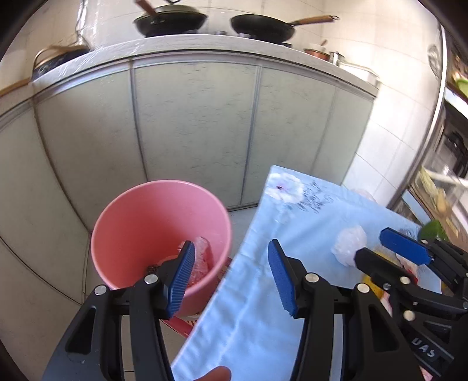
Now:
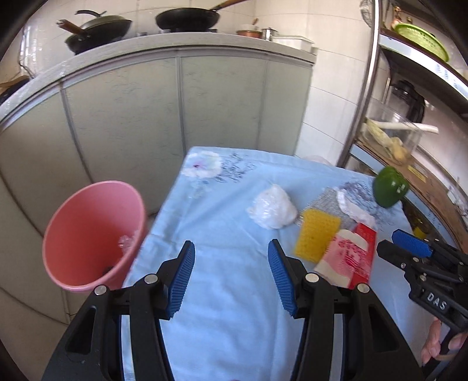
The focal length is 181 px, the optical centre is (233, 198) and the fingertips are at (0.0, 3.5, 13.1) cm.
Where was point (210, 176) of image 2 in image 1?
[294, 201]
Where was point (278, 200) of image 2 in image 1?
[361, 242]
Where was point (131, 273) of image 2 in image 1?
[217, 293]
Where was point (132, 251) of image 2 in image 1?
[219, 268]
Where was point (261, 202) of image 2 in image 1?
[347, 241]
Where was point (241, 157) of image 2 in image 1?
[320, 188]
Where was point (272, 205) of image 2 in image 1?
[356, 246]
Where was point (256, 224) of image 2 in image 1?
[336, 258]
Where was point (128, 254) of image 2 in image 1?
[213, 271]
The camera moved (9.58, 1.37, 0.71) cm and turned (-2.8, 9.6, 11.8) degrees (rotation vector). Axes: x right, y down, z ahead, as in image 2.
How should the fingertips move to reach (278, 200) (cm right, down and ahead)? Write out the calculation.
Same point in image 1: (361, 242)
Lens distortion: too large to triangulate
Estimated depth ≈ 22.7 cm
Right of the camera = (x - centre x) × depth / focal length = (278 - 233) × 22.7 / 181 = 5.6 cm
Down from the camera = (y - centre y) × depth / focal length = (200 - 198) × 22.7 / 181 = 0.3 cm
From the fingertips = (right, down, depth) - fingertips = (5.6, 0.3, 22.7) - (0.0, 3.5, 13.1) = (5.6, -3.2, 9.6) cm
If I closed now, would that point be between the fingertips? no
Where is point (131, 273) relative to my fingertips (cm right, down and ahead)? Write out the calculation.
Same point in image 1: (217, 293)
Lens distortion: too large to triangulate
Estimated depth ≈ 17.9 cm
Right of the camera ≈ -12.3 cm
Down from the camera ≈ 9.0 cm
From the fingertips = (right, down, depth) - fingertips = (-12.3, 9.0, 17.9) - (0.0, 3.5, 13.1) = (-12.3, 5.5, 4.8) cm
If I closed now, would that point be between the fingertips? no
